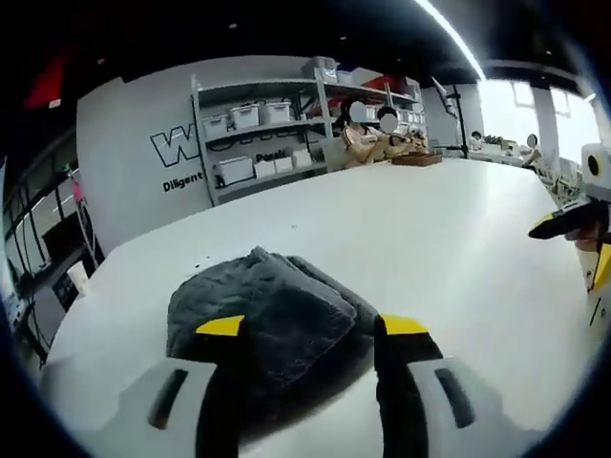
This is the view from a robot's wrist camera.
| front-most of the white table located at (410, 230), the dark grey folded towel located at (263, 306) | the dark grey folded towel |
| front-most of point (304, 132), point (279, 210) | point (279, 210) |
| front-most of point (421, 82), point (215, 359) | point (215, 359) |
